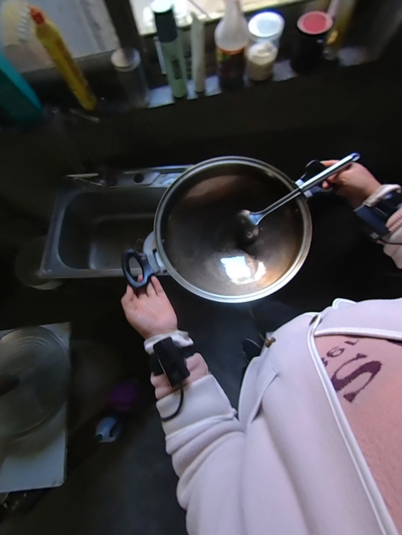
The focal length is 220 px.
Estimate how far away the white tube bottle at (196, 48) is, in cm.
63.2
